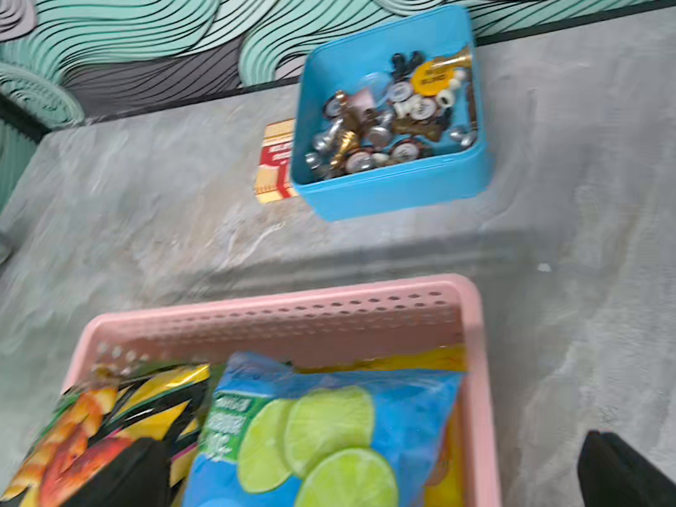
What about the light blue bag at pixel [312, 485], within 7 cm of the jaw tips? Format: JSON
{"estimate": false}
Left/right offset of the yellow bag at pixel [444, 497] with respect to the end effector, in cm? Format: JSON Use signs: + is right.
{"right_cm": 4.3}
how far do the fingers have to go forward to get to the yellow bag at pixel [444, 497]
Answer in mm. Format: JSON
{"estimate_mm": 89}
